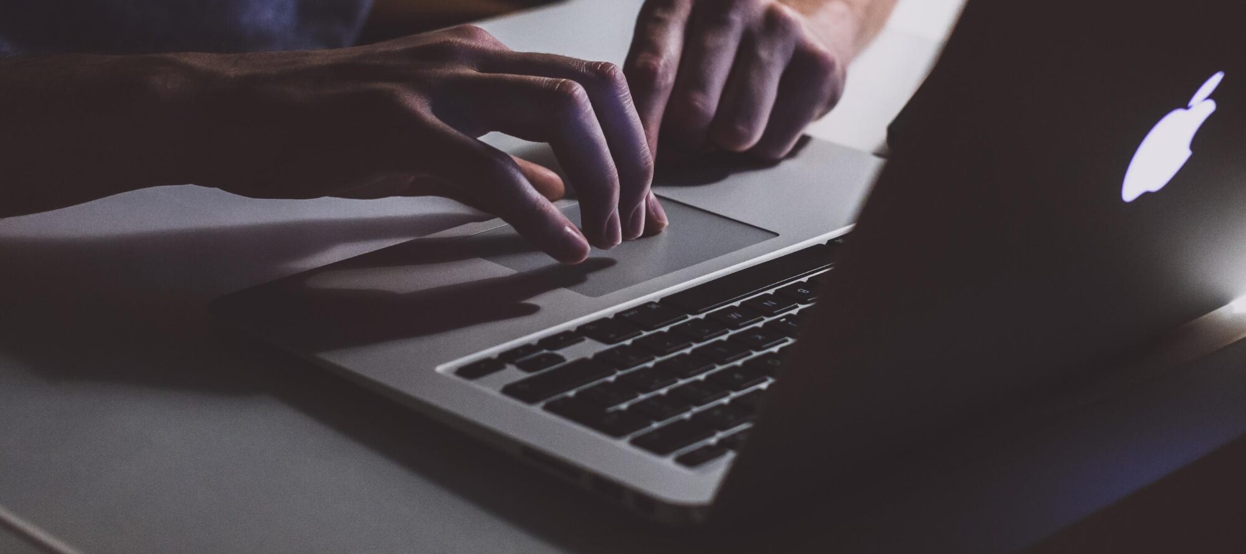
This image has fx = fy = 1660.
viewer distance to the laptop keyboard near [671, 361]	67cm
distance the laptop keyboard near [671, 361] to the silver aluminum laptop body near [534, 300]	11cm
